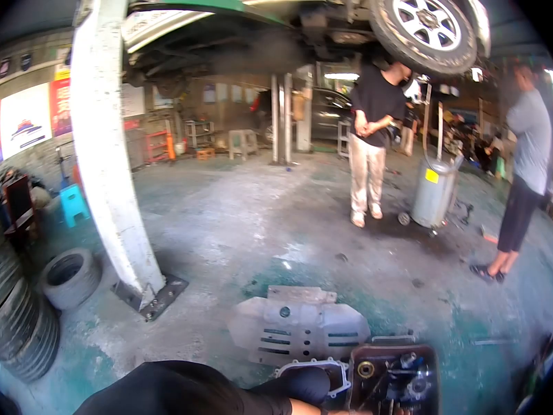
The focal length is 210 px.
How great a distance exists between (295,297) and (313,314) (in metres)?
0.13

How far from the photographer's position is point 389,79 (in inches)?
48.31

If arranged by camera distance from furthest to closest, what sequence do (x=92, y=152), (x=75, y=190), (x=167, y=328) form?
(x=75, y=190) → (x=167, y=328) → (x=92, y=152)

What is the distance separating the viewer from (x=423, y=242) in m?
1.50

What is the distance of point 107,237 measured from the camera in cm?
80.1

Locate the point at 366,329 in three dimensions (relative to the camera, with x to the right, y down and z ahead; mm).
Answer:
(446, 588, 848)

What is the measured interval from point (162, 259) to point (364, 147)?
5.845 feet

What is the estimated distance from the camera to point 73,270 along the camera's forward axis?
102.5cm

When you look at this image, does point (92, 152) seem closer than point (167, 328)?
Yes

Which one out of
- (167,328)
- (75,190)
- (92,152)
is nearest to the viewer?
(92,152)

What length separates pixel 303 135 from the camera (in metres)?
4.15

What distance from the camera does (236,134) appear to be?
11.828 feet

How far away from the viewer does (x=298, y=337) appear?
0.85 m

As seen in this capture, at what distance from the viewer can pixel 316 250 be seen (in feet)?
4.95

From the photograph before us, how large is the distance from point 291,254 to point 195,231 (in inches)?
32.27

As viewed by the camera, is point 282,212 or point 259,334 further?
point 282,212

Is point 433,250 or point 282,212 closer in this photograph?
point 433,250

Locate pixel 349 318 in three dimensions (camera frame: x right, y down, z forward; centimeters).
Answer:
(37.3, 54.9, 91.6)

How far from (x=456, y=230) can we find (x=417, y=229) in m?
0.56

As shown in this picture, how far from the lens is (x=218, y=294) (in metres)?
1.11

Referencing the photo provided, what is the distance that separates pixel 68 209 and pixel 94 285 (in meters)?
1.46

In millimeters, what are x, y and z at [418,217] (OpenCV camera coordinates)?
(1336, 81, 1664)

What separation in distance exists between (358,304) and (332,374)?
0.47 meters
